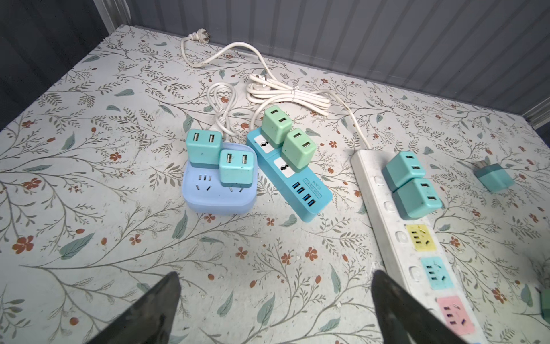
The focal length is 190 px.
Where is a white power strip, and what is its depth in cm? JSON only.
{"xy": [402, 257], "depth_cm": 24.9}
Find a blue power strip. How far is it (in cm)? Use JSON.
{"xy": [302, 189], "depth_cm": 27.8}
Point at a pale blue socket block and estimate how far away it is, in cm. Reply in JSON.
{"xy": [404, 168], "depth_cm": 27.5}
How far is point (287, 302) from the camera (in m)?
0.228
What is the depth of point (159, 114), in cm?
33.8
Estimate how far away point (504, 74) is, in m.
0.518
